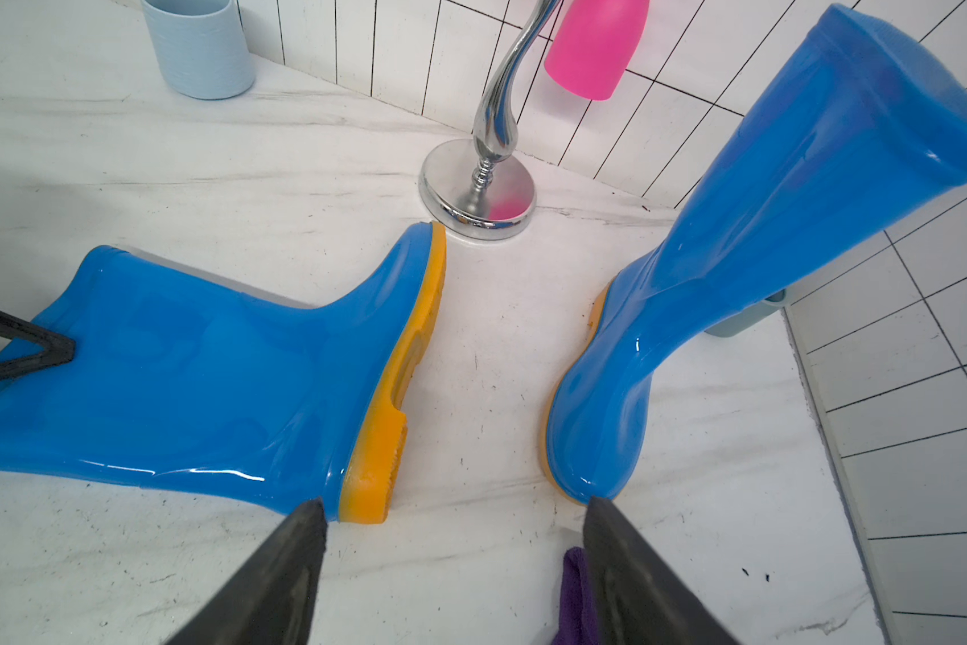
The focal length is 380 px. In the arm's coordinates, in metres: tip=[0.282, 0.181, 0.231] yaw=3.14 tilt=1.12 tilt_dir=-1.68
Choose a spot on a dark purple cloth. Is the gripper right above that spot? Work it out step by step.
Dark purple cloth: at (573, 586)
Where the gripper would land: (401, 579)
Offset right in the image ≈ 0.123 m
Offset up in the image ≈ -0.003 m
Image right, in the arm's axes = (cos(yaw), sin(yaw)) = (cos(3.14), sin(3.14)) = (-1.000, 0.002)
Image up, in the arm's axes = (-sin(yaw), cos(yaw)) = (-0.002, -1.000)
Move = offset right × image right + offset up × image up = 0.123 × (-1.000, 0.002) + (-0.003) × (-0.002, -1.000) = (-0.123, 0.003) m
Target = tip + move = (0.282, 0.181) + (-0.123, 0.003) = (0.159, 0.184) m
Length of the move = √((-0.123)² + 0.003²) = 0.123 m
Lined up (within 0.02 m)? 0.123 ≥ 0.02, so no
